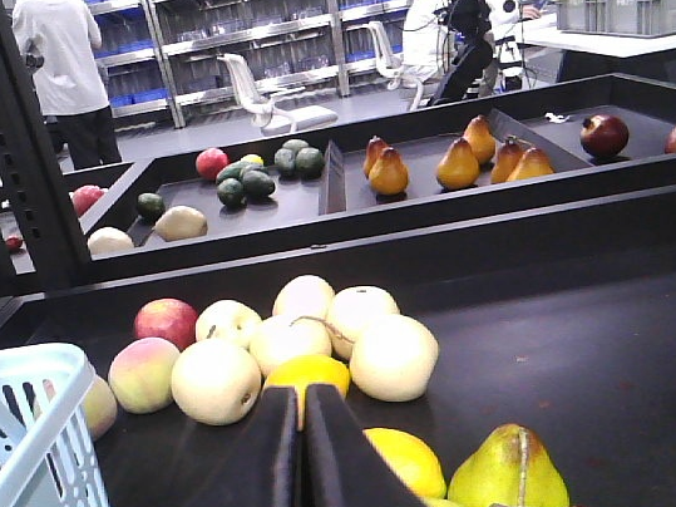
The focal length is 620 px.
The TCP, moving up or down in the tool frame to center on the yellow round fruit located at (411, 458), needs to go 206 mm down.
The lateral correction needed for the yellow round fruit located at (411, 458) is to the right.
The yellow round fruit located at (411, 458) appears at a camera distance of 438 mm.
